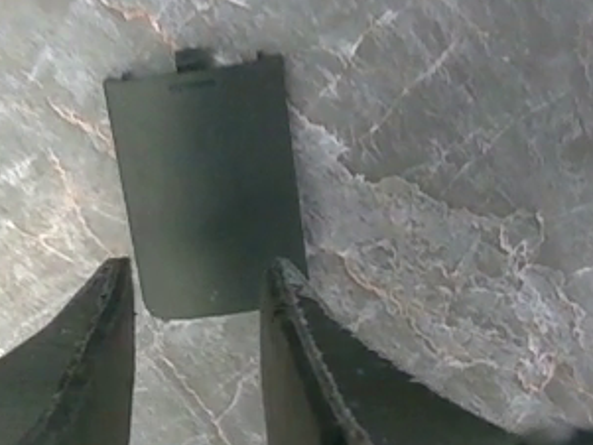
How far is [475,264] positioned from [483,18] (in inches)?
2.22

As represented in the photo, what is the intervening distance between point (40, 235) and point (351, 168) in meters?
0.07

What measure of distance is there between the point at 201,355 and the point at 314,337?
0.10m

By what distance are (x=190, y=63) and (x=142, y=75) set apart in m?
0.01

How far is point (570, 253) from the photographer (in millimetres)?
205

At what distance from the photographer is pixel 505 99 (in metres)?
0.19

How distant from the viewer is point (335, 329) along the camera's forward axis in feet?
0.36

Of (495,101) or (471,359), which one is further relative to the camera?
(471,359)

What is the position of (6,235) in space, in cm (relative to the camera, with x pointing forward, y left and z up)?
(19.0, 6.7, -0.3)

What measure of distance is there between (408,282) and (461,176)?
0.03m

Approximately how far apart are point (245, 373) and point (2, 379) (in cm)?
12.0

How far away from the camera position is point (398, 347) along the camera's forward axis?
209 millimetres

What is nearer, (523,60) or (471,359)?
(523,60)

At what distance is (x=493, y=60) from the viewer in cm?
18.8

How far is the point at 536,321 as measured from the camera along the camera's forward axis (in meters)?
0.21

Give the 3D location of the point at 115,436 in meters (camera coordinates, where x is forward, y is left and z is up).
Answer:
(0.108, 0.023, -0.027)

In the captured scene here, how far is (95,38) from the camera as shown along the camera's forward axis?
178mm

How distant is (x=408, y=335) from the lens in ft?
0.68

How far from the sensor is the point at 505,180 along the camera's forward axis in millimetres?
197

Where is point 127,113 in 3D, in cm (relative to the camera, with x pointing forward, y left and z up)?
(18.1, 3.7, 2.4)
